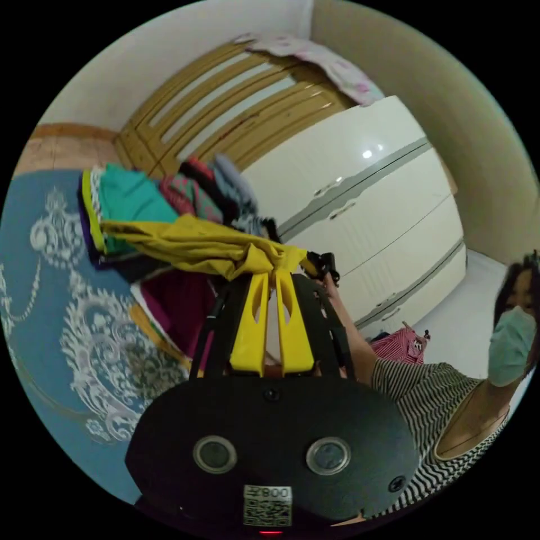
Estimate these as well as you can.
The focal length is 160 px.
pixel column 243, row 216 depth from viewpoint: 109.1 cm
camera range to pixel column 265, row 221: 108.5 cm
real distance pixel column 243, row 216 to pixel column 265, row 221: 16.6 cm
